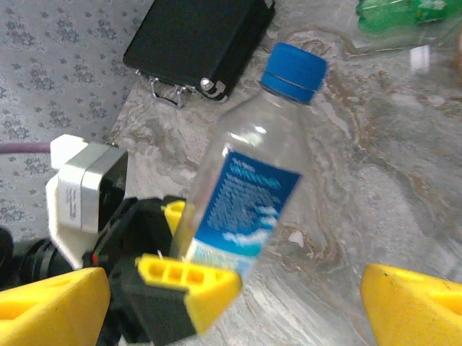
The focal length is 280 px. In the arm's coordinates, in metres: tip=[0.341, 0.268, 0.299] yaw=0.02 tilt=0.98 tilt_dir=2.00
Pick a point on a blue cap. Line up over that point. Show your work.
Blue cap: at (292, 70)
Going straight down, the gripper lands at: (363, 291)
Offset right in the image ≈ 0.025 m, ignoring height (the point only appears left of the landing spot because of the viewpoint)
Offset up in the image ≈ 0.092 m
Image right, in the arm's axes = (cos(yaw), sin(yaw)) = (cos(0.02), sin(0.02)) = (1.000, 0.020)
Image up, in the arm's axes = (-sin(yaw), cos(yaw)) = (-0.020, 1.000)
Move = offset right × image right + offset up × image up = 0.025 × (1.000, 0.020) + 0.092 × (-0.020, 1.000) = (0.023, 0.092) m
New position = tip + move = (0.341, 0.268) + (0.023, 0.092) = (0.364, 0.360) m
Length of the move = √(0.023² + 0.092²) = 0.095 m
Lined up before the move (within 0.02 m)? 0.095 ≥ 0.02, so no
